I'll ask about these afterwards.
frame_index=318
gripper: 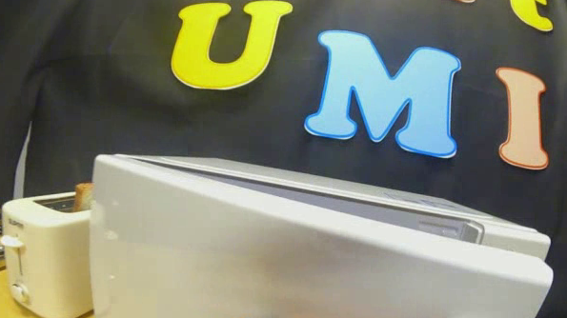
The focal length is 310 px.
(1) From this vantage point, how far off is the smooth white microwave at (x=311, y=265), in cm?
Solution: 12.8 cm
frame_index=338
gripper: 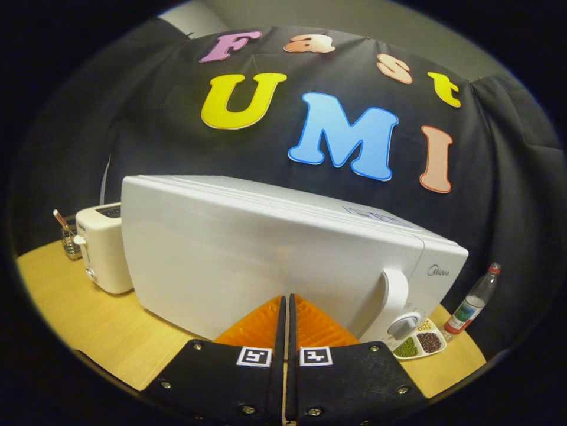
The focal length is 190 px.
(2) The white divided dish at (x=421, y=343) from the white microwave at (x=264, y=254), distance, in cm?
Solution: 35.8 cm
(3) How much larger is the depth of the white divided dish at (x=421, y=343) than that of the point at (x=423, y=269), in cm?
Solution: 7.1 cm
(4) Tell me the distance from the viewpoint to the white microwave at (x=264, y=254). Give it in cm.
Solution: 14.6 cm
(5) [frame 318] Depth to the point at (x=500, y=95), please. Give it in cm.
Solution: 62.6 cm
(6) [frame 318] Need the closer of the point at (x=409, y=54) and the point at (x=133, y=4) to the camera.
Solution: the point at (x=409, y=54)
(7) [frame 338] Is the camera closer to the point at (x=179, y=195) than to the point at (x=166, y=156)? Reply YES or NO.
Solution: YES
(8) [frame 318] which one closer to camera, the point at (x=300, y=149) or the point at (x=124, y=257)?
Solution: the point at (x=124, y=257)
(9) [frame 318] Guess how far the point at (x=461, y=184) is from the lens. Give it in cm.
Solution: 61.4 cm
